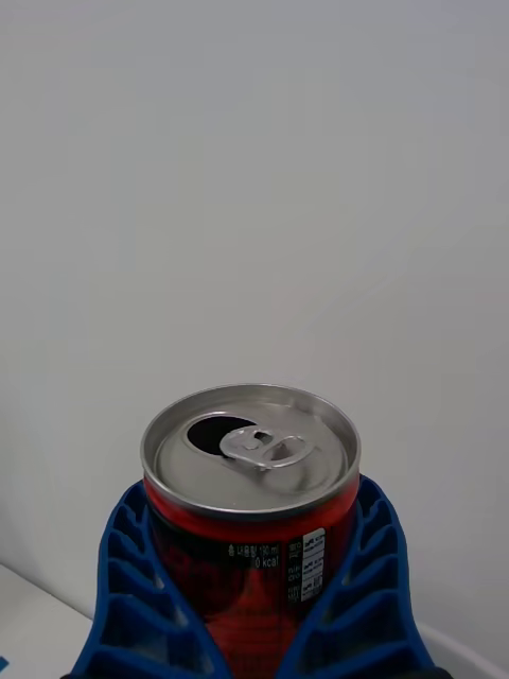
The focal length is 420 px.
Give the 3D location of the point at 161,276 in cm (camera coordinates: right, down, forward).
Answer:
(-7.1, -5.0, 32.3)

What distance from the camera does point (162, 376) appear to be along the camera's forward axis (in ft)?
1.142

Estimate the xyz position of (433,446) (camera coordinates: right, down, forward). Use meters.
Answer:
(0.106, 0.062, 0.243)

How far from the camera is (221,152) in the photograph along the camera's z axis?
274 millimetres

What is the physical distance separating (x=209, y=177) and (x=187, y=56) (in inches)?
3.24

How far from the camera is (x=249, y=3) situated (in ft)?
0.815

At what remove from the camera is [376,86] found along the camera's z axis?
0.221m

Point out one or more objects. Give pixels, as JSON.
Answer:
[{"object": "red can", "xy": [249, 510]}]

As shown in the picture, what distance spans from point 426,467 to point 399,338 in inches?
3.12

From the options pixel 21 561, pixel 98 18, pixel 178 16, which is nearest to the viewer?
pixel 178 16

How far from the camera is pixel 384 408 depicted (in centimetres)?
25.2

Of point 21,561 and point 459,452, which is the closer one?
point 459,452

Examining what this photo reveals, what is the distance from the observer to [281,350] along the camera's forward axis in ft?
0.921

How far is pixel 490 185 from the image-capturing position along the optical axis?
0.202m

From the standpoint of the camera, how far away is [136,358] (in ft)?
1.192

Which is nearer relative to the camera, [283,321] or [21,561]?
[283,321]

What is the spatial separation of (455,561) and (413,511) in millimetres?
36

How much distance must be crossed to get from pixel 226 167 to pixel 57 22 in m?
0.206
